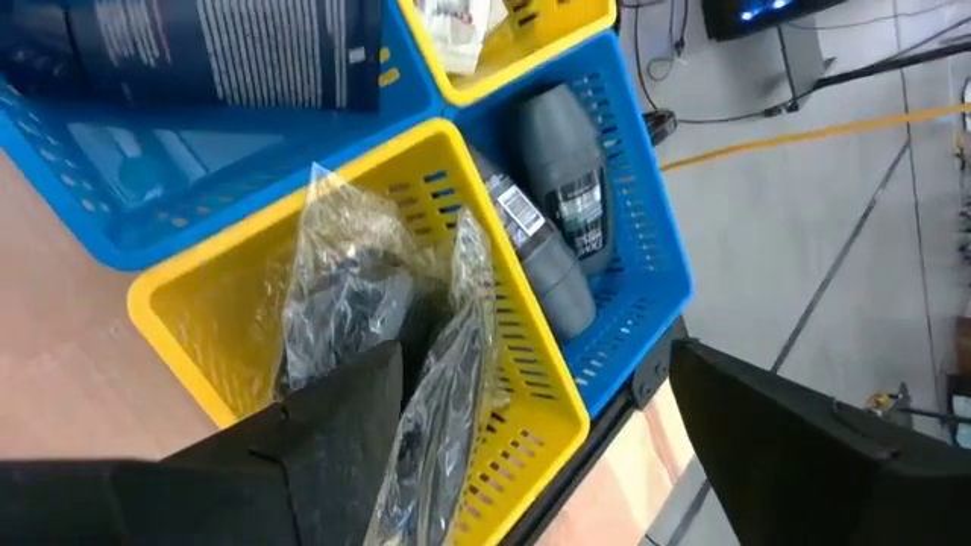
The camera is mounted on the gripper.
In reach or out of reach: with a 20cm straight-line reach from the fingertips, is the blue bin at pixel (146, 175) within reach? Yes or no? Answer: Yes
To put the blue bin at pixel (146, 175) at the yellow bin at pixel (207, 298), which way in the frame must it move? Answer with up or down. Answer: down
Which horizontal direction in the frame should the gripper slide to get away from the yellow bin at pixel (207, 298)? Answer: right
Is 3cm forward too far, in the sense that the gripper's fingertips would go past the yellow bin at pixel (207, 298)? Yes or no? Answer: No
